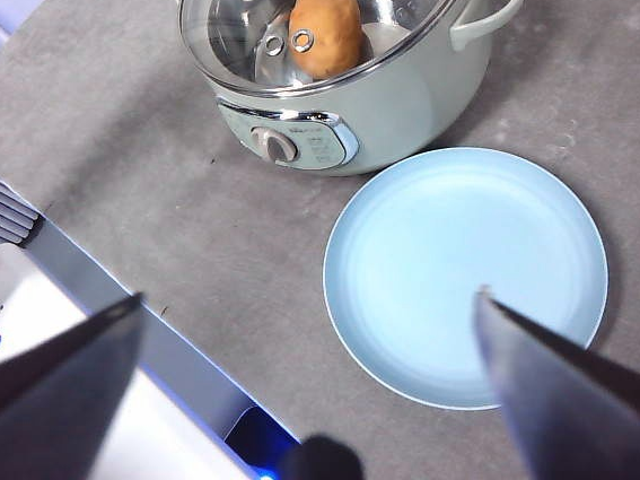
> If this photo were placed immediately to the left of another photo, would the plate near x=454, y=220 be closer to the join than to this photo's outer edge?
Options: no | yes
yes
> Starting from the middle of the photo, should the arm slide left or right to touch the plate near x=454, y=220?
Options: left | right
right
